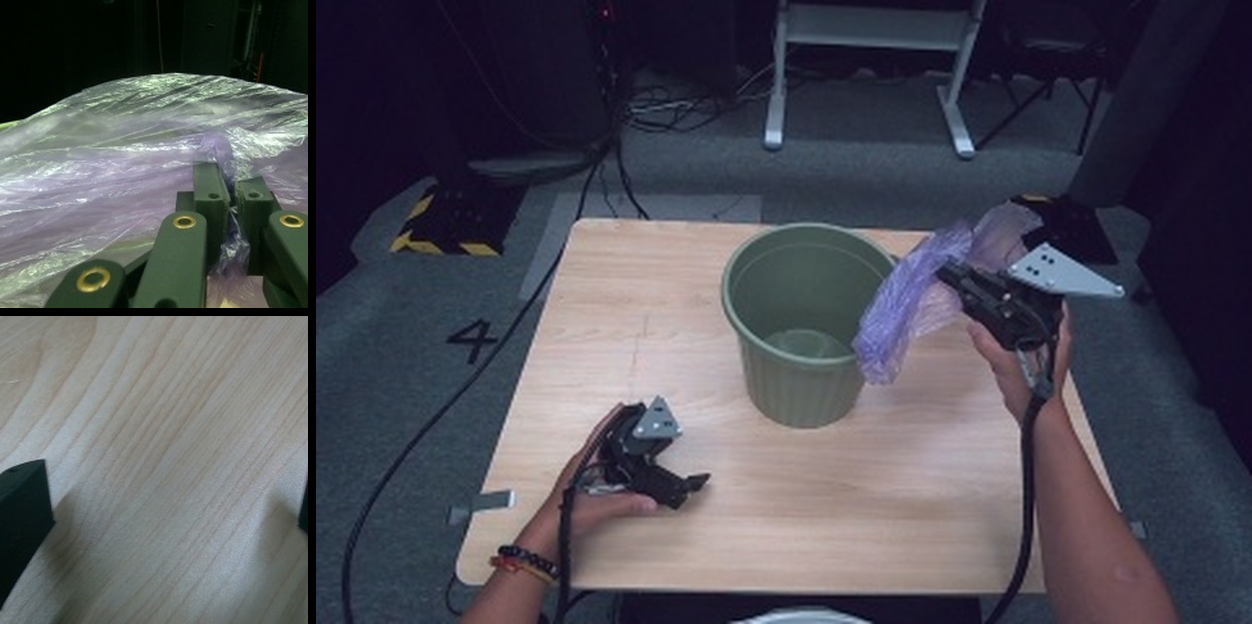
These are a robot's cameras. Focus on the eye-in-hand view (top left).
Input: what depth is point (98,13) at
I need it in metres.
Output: 1.354 metres.
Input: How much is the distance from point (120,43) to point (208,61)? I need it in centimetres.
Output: 48.1 centimetres.
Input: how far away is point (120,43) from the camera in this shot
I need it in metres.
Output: 1.475 metres.
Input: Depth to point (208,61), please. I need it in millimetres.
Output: 1532 millimetres.
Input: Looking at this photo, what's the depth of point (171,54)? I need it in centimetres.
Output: 161.9 centimetres.
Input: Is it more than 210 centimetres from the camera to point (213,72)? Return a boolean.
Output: False
